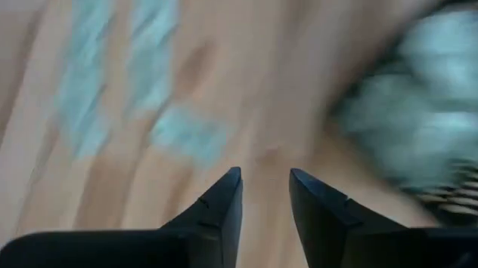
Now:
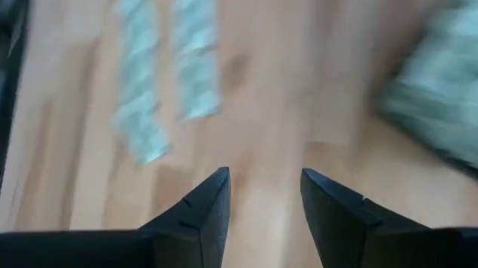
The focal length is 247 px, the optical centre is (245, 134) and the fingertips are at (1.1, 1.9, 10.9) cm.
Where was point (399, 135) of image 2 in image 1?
[349, 153]
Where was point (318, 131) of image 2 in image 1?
[271, 138]
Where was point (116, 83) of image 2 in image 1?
[60, 60]
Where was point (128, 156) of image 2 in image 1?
[62, 142]
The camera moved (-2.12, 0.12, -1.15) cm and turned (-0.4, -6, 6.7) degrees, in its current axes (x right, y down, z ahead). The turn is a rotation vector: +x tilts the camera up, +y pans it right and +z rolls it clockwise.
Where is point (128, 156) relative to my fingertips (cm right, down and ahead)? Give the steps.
Match in image 1: (62, 142)
Lens distortion: small
With the camera's turn undone = (62, 142) rotated by (0.4, 6, -6.7) degrees = (101, 158)
Parallax in x = 101 − 128 = -27 px
Pixels from centre = 101 − 245 = -144 px
Depth = (focal length × move right − pixels from centre × move ahead) ÷ parallax = (247 × (-2.12) − (-144) × (-1.15)) ÷ (-27) = (-523.64 − 165.6) ÷ (-27) = -689.24 ÷ (-27) = 25.5 cm
Right of the camera = (x − centre x) × depth ÷ focal length = (128 − 245) × 25.5 ÷ 247 = -12.1 cm
Down from the camera = (y − centre y) × depth ÷ focal length = (156 − 134) × 25.5 ÷ 247 = 2.3 cm
Offset = (right, down, depth) − fingertips = (-12.1, 2.3, 25.5) − (1.1, 1.9, 10.9) = (-13.2, 0.4, 14.6) cm
Would closing now pinch that exact spot? no
